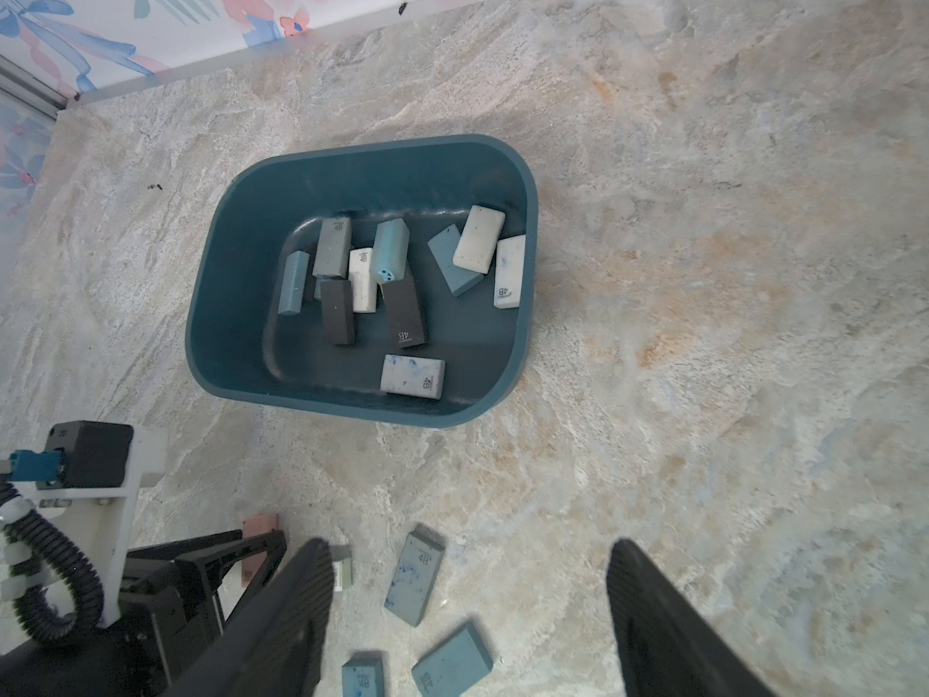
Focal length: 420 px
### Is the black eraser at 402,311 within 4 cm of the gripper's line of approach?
No.

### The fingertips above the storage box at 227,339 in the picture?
No.

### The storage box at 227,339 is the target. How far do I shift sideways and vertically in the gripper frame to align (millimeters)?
left by 187; down by 61

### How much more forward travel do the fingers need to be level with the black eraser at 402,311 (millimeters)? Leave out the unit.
201

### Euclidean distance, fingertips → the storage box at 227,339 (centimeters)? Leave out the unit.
29.0

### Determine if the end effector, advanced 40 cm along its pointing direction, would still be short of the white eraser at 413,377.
No.

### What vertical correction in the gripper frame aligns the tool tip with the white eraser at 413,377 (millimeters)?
down by 70

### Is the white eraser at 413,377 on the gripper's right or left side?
left

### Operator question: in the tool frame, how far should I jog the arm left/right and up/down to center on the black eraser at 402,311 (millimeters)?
left by 51; down by 34

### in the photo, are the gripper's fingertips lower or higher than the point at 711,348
Lower.

